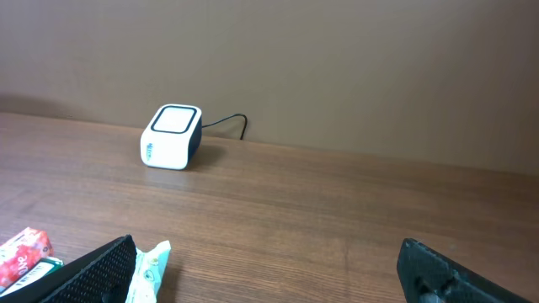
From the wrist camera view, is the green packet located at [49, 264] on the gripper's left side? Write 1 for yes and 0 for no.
1
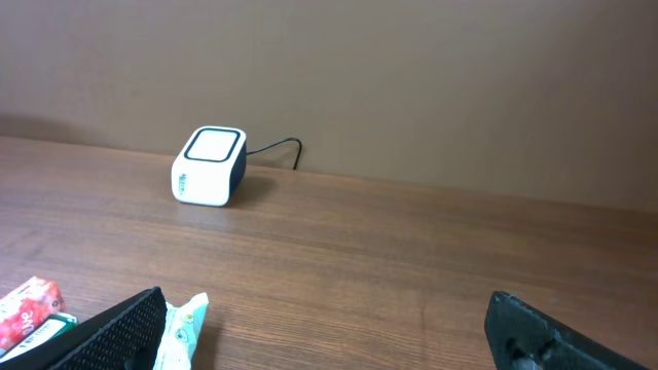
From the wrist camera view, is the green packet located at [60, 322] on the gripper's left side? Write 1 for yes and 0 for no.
1
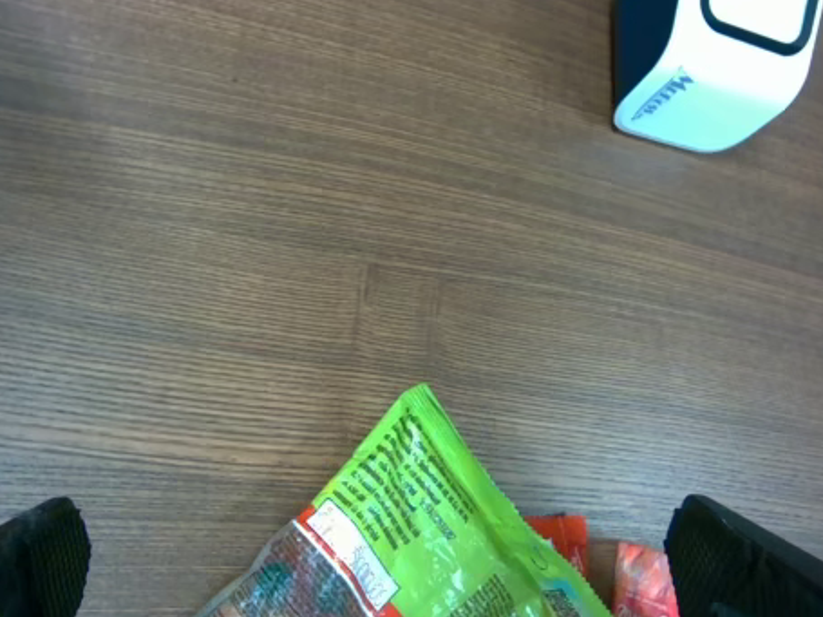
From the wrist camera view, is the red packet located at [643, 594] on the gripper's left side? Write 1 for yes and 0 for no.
0
